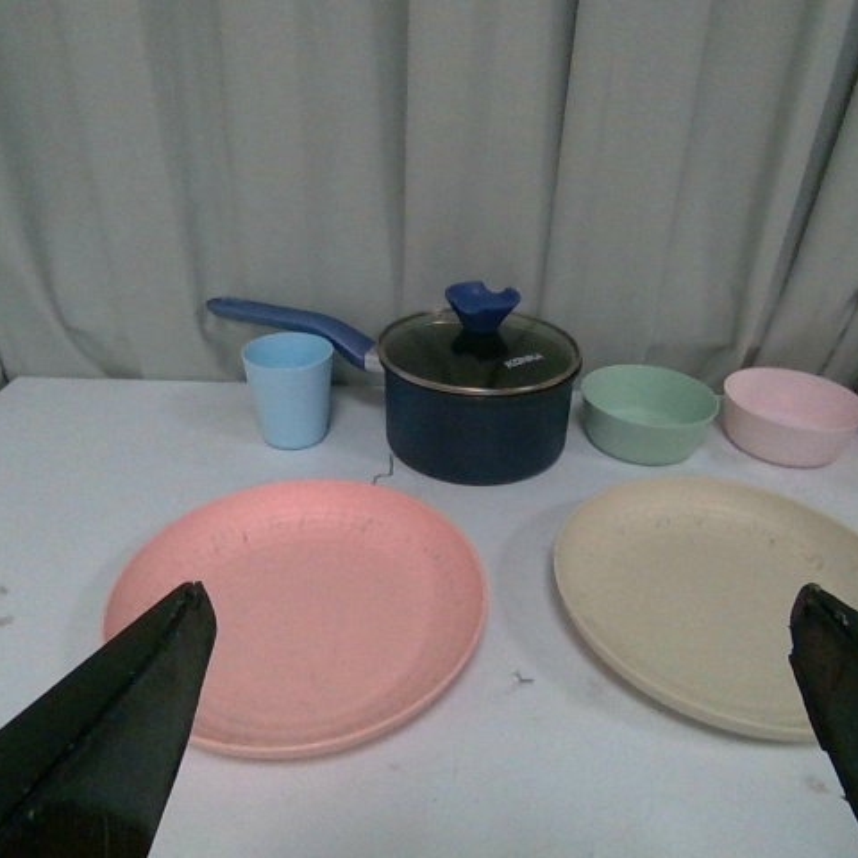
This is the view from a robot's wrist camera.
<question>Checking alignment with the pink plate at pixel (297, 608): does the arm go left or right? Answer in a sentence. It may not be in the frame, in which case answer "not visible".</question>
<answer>Relative to the gripper, the pink plate at pixel (297, 608) is on the left.</answer>
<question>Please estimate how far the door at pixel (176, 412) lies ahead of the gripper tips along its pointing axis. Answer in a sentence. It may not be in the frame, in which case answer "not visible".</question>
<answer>not visible</answer>
